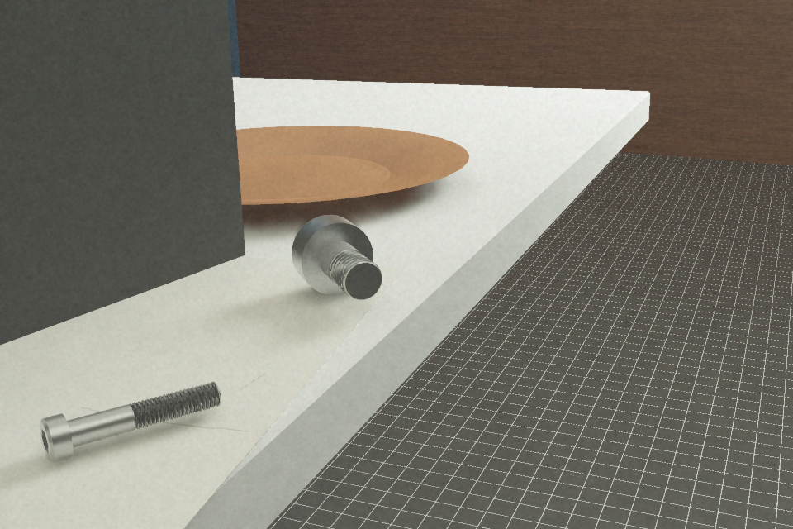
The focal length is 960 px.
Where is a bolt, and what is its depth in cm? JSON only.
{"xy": [122, 419], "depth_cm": 27.2}
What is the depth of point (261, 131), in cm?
67.4
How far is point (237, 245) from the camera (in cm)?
44.0
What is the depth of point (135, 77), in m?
0.38
